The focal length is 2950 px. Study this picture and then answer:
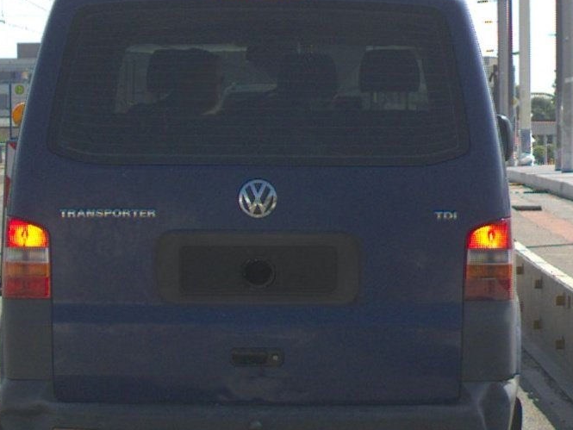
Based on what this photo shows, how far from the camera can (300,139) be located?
1000cm

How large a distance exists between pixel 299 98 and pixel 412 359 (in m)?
0.95

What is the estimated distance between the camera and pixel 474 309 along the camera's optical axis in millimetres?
10018

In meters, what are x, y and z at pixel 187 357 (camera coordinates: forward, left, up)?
(9.96, 0.33, -0.48)

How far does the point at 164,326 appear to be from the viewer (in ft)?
32.7

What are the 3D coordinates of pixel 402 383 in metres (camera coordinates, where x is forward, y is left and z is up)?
(9.99, -0.39, -0.57)

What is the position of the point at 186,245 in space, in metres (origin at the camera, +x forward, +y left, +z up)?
(10.05, 0.34, -0.10)

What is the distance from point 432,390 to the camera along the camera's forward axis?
32.7 feet

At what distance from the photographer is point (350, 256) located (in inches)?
392

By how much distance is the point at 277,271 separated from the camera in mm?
10037

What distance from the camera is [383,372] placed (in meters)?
9.99

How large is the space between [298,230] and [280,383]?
20.4 inches

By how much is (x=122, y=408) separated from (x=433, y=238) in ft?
3.92

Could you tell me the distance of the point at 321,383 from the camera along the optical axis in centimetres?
999

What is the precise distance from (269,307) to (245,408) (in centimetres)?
35

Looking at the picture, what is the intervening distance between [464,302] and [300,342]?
1.88 ft

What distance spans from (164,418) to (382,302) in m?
0.83

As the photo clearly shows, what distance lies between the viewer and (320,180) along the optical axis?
10004 mm
